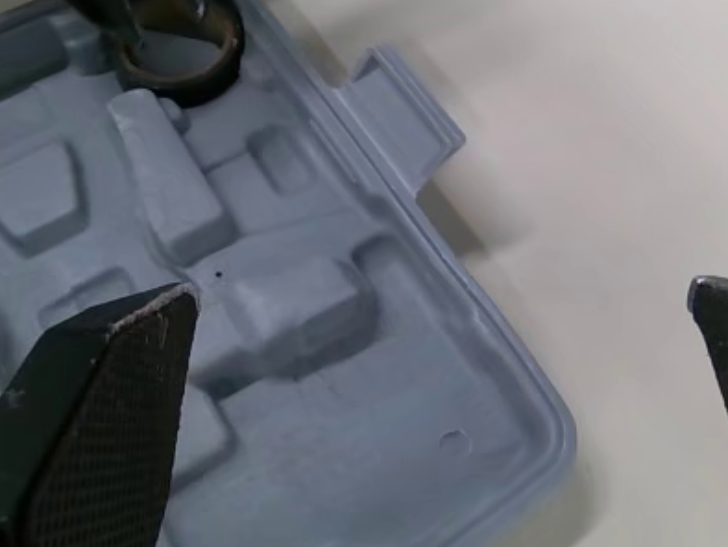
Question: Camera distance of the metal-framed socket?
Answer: Not found

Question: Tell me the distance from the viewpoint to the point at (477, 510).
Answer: About 16.2 cm

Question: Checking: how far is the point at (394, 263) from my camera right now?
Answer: About 19.1 cm

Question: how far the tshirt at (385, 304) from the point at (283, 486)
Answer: Not visible

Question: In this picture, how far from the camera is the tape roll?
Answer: About 21.4 cm

